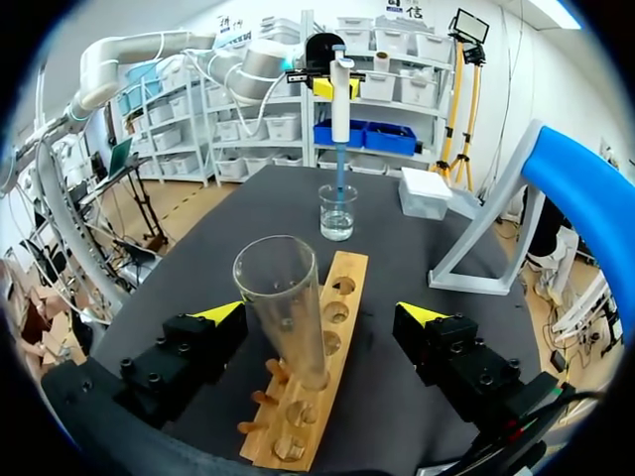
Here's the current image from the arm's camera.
Q: is the camera less than 0.5 meters away from the point at (x=453, y=291)
Answer yes or no.
A: Yes.
Q: Report the depth value at the point at (x=215, y=107).
A: 1.69 meters.
Q: How far back is the point at (x=172, y=138) relative to the point at (x=414, y=168), as seen by the camera?
A: 0.36 meters.
Q: What distance is the point at (x=226, y=146) from the camera at?
A: 1.97 meters.
Q: What distance separates the point at (x=205, y=116) from the camera?
A: 1.77 meters.
Q: depth from camera for the point at (x=355, y=236)
A: 0.38 meters.
Q: Give an estimate of the distance between the point at (x=453, y=291) and the point at (x=414, y=168).
A: 1.96 meters.
